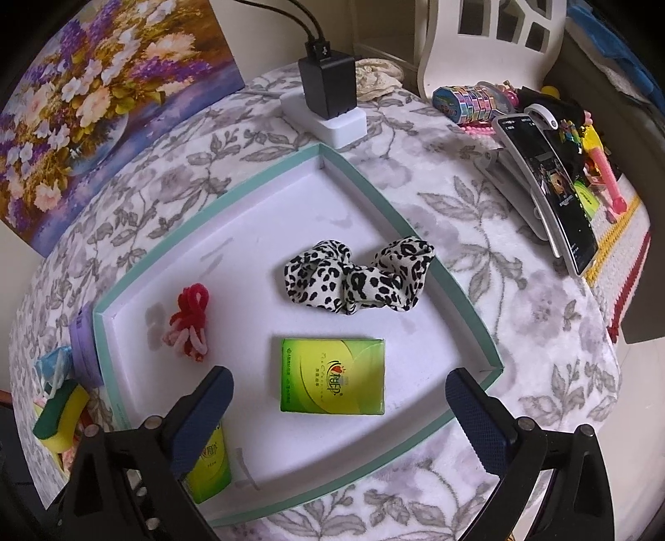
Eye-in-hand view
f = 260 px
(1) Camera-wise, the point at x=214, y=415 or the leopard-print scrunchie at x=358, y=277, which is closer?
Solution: The point at x=214, y=415
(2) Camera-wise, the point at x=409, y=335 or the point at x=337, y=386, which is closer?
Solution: The point at x=337, y=386
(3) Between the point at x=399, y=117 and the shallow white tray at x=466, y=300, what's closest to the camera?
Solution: The shallow white tray at x=466, y=300
